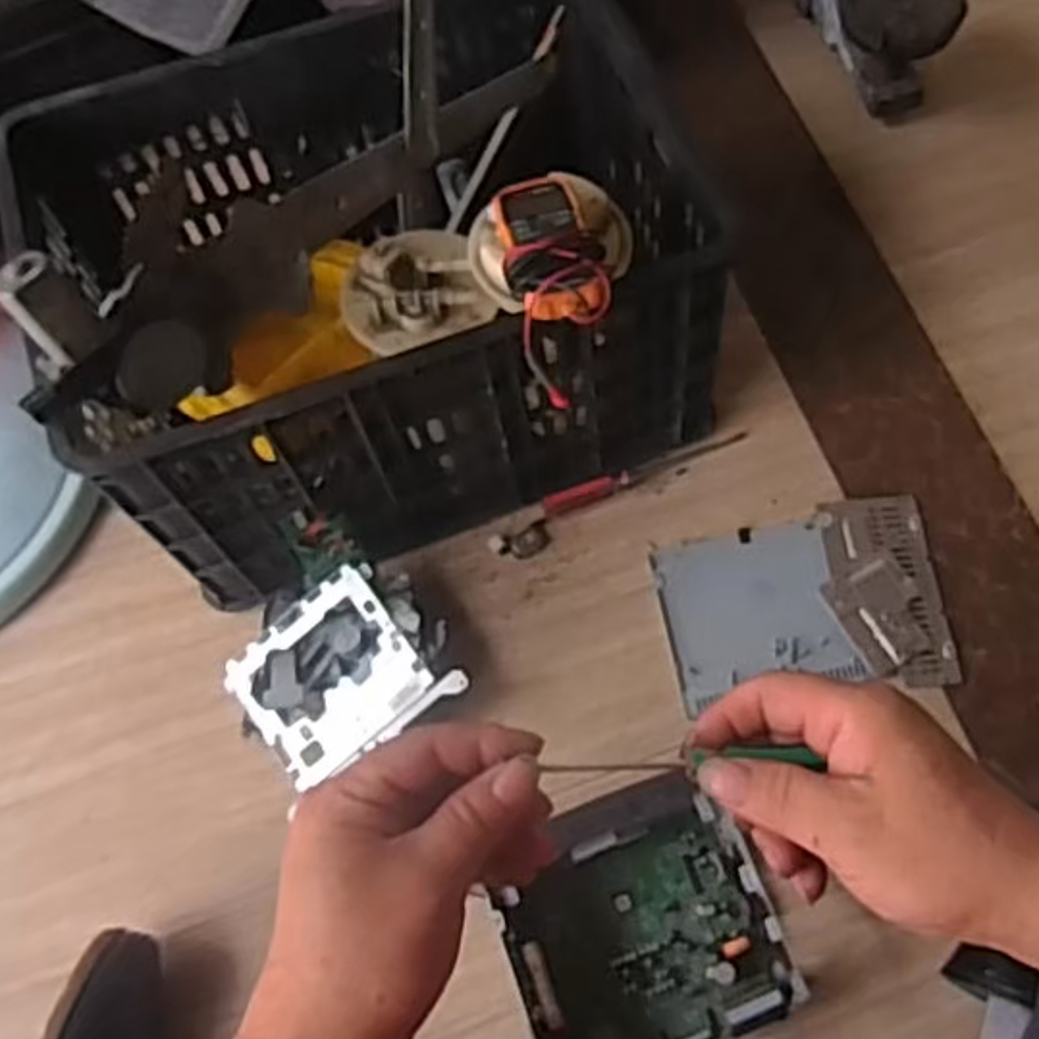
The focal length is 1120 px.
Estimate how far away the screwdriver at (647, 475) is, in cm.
103.5
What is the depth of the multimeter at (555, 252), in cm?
79.3
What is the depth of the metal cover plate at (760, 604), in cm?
98.3
